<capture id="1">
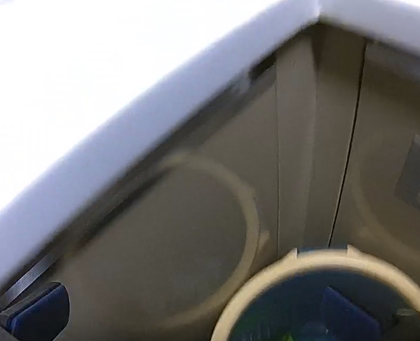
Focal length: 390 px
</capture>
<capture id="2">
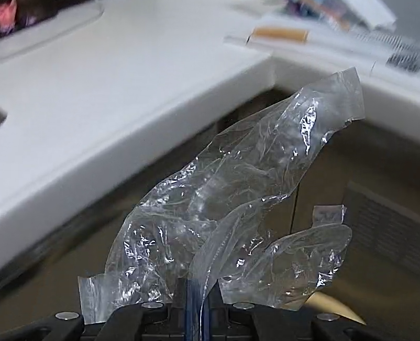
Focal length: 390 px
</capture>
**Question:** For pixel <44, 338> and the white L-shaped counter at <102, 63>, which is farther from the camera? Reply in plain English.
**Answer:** the white L-shaped counter at <102, 63>

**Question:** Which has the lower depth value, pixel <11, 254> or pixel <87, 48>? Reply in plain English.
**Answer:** Pixel <11, 254>.

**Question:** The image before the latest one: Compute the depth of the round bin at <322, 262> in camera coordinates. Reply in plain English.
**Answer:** 476 mm.

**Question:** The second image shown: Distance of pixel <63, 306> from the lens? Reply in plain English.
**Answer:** 299 mm, roughly.

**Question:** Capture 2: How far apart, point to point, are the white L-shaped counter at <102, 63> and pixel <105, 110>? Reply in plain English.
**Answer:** Estimated: 108 mm.

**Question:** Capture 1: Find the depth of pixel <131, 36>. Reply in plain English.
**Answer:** Around 238 mm.

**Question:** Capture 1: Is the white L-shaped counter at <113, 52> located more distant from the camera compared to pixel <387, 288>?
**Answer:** No.

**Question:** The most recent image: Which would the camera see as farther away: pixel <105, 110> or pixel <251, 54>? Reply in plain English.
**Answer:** Pixel <251, 54> is the more distant one.

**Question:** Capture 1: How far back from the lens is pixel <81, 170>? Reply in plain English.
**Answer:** Roughly 186 mm.

